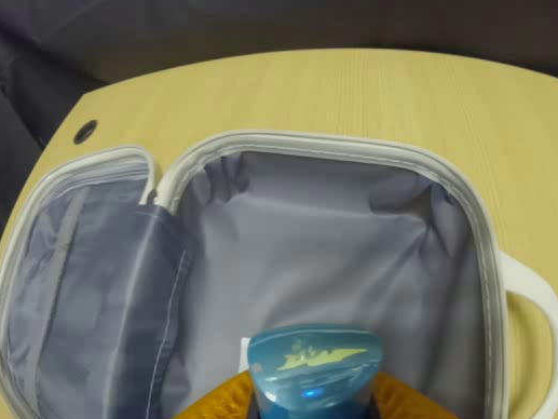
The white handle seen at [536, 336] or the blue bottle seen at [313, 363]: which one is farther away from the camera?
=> the white handle
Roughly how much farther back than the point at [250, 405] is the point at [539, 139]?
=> approx. 194 mm
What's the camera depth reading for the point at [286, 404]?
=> approx. 89 mm
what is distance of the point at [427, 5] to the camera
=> approx. 421 mm
